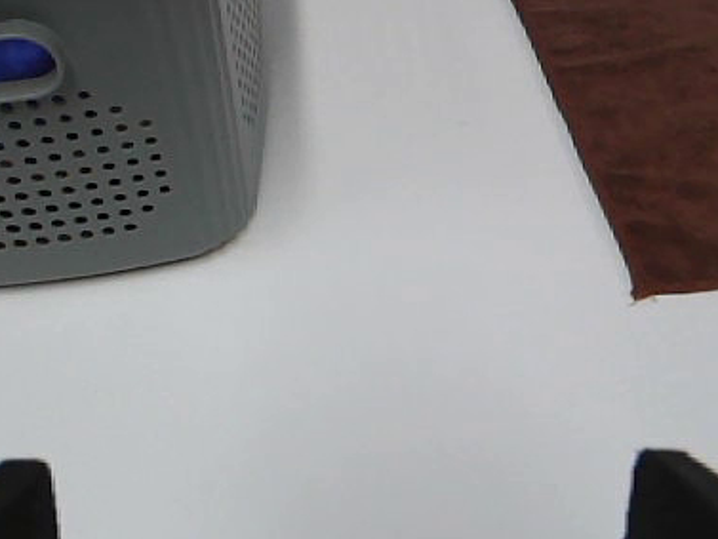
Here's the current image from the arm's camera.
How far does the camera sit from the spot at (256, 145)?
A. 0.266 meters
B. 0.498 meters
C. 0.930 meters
B

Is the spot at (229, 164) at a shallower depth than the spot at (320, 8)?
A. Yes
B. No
A

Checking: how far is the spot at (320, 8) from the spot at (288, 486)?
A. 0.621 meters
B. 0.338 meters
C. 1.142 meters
B

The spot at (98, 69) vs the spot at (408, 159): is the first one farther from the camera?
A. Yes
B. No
B

